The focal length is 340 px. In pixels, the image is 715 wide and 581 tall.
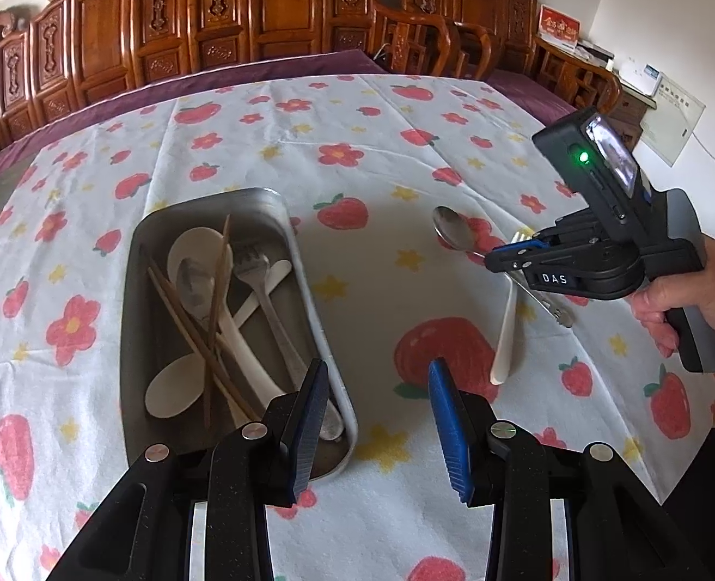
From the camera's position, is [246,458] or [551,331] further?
[551,331]

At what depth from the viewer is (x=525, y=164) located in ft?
1.365

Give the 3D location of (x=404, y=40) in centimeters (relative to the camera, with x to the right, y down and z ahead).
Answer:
(12.9, -75.7, 80.1)

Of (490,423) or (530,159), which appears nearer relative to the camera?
(490,423)

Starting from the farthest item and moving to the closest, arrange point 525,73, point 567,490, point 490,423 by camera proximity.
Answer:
point 525,73
point 490,423
point 567,490

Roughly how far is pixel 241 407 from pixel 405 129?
411 millimetres

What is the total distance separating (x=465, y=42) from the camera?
745 millimetres

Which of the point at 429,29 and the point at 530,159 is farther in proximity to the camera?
the point at 429,29

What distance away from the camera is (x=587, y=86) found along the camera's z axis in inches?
36.89

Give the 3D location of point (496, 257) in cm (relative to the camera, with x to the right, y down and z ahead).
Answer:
(11.7, -2.8, 26.3)

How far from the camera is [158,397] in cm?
17.0

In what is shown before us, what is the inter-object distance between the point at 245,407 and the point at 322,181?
242 millimetres

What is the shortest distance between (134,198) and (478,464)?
1.316ft

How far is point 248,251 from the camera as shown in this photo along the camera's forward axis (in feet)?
0.844

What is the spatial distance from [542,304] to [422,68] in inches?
31.66

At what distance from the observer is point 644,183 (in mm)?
135

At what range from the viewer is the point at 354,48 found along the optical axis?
1.021m

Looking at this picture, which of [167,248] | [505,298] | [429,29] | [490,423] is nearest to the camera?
[490,423]

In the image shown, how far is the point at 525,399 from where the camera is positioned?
0.702 feet

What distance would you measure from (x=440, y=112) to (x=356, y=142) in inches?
7.84

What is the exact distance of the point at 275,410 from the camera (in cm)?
9.3

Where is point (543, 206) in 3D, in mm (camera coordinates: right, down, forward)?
(227, -104, 357)

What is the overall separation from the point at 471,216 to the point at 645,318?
204mm
